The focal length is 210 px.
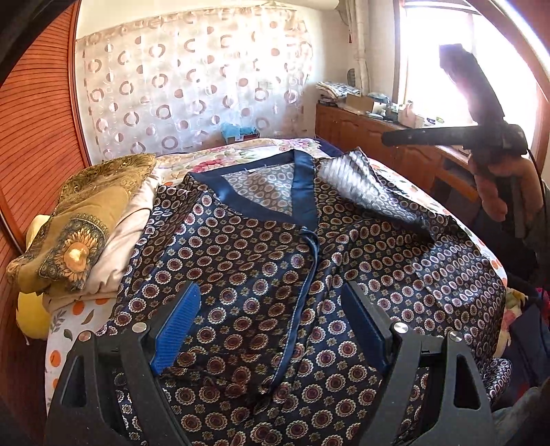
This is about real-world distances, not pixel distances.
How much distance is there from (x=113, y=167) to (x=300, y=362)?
1.299 feet

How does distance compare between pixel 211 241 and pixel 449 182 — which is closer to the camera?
pixel 211 241

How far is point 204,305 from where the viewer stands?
17.3cm

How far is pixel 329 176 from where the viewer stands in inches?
14.00

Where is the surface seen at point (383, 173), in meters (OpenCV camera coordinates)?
(0.264, -0.132, 0.431)

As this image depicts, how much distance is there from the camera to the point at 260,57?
147.2 centimetres

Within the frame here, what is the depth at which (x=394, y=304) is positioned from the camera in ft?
0.585

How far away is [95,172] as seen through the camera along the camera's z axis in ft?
0.919

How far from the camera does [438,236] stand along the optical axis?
254mm

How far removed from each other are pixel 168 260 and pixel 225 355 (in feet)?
0.366

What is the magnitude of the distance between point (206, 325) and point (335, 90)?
212.8cm

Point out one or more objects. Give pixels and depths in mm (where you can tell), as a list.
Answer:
- white pillow [127,240]: 221 mm
- navy patterned shirt [261,274]: 202 mm
- gold cushion [86,220]

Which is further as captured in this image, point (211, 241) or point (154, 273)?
point (211, 241)

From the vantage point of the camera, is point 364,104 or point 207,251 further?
point 364,104

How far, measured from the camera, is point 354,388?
118 mm

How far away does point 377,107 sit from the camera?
140.1 centimetres

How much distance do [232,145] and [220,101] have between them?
0.759 metres

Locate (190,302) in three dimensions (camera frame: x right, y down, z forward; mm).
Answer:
(-40, 36, 95)
